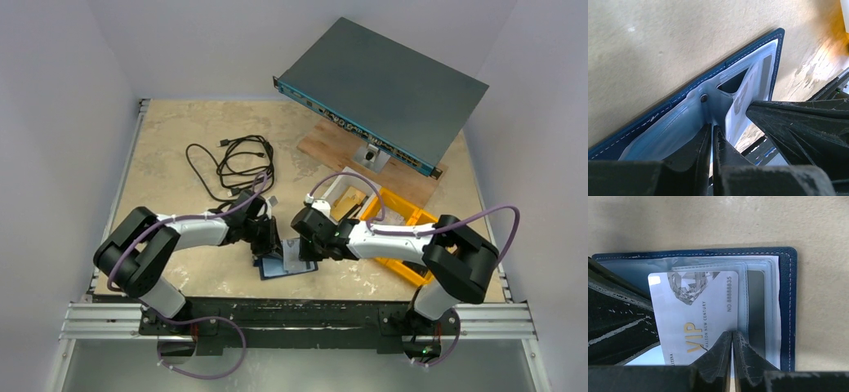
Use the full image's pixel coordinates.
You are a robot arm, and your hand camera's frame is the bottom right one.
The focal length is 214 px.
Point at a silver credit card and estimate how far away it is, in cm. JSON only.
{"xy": [694, 307], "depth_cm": 14.6}
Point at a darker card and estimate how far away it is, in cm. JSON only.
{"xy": [755, 311], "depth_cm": 14.3}
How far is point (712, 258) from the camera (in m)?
0.14
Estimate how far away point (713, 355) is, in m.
0.09
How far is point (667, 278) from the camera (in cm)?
14.4
